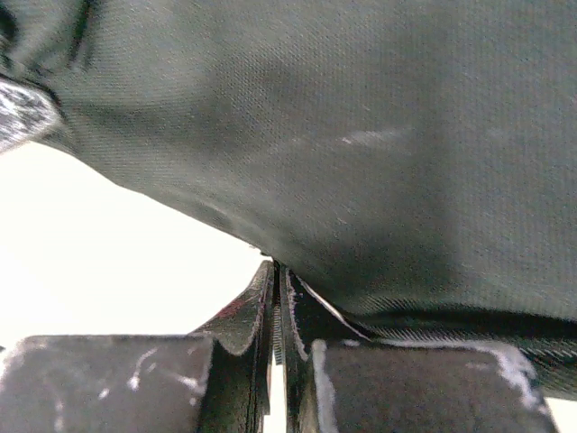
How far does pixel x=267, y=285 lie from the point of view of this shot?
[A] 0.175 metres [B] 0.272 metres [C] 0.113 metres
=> [C] 0.113 metres
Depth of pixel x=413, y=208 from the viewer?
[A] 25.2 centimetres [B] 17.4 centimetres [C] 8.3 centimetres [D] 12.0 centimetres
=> [D] 12.0 centimetres
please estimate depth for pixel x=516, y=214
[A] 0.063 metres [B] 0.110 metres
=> [B] 0.110 metres
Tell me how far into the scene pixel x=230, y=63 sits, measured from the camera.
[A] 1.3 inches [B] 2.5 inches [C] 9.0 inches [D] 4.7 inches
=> [D] 4.7 inches
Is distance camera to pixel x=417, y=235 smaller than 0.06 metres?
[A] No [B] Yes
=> [A] No
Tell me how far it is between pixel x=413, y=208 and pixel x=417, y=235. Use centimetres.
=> 1.0 centimetres.
